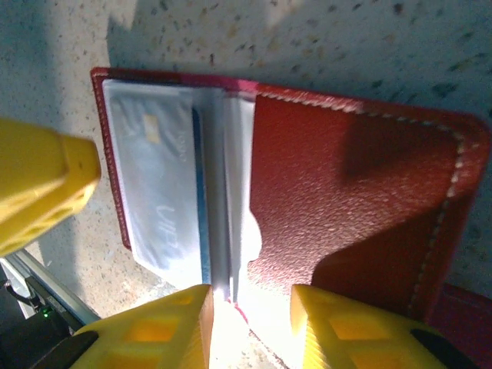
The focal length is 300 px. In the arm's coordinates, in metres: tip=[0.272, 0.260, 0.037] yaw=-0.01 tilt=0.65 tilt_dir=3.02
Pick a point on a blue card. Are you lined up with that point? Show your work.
Blue card: pixel (201, 200)
Where the gripper would land, going straight down: (281, 270)
Error right in the image ≈ -0.032 m
Error up in the image ≈ 0.021 m
Image right, in the arm's axes = (cos(yaw), sin(yaw)) = (cos(-0.01), sin(-0.01)) = (1.000, -0.010)
Image up, in the arm's axes = (-sin(yaw), cos(yaw)) = (0.010, 1.000)
Move = error right × image right + error up × image up = -0.032 × (1.000, -0.010) + 0.021 × (0.010, 1.000) = (-0.032, 0.021) m
New position = tip + move = (0.272, 0.260) + (-0.032, 0.021) = (0.240, 0.281) m
Length of the move = √((-0.032)² + 0.021²) = 0.038 m
Lined up (within 0.02 m)? 0.038 ≥ 0.02, so no
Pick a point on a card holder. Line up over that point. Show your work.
Card holder: pixel (346, 192)
Where the gripper would land, going straight down: (281, 270)
Error right in the image ≈ 0.019 m
Error up in the image ≈ 0.035 m
Image right, in the arm's axes = (cos(yaw), sin(yaw)) = (cos(-0.01), sin(-0.01)) = (1.000, -0.010)
Image up, in the arm's axes = (-sin(yaw), cos(yaw)) = (0.010, 1.000)
Move = error right × image right + error up × image up = 0.019 × (1.000, -0.010) + 0.035 × (0.010, 1.000) = (0.019, 0.035) m
New position = tip + move = (0.272, 0.260) + (0.019, 0.035) = (0.291, 0.295) m
Length of the move = √(0.019² + 0.035²) = 0.040 m
Already lined up (within 0.02 m)? 0.040 ≥ 0.02, so no
